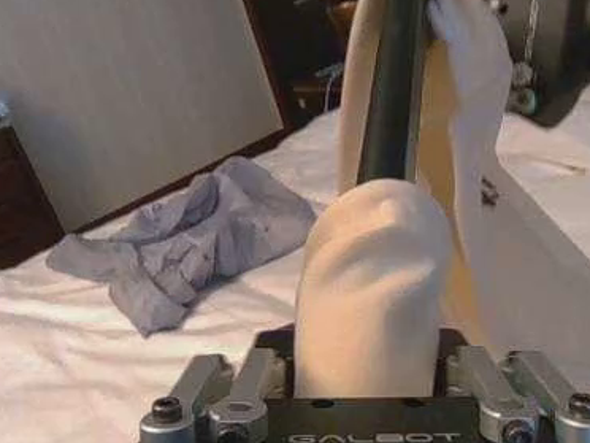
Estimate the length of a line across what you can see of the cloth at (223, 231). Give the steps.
Actual size ≈ 43.8 cm
Opposite edges: (109, 286), (299, 196)
Size in pixels = √((299 - 109)² + (286 - 196)²) = 210 px
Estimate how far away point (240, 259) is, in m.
1.115
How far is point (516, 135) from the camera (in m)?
1.231
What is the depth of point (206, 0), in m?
3.707
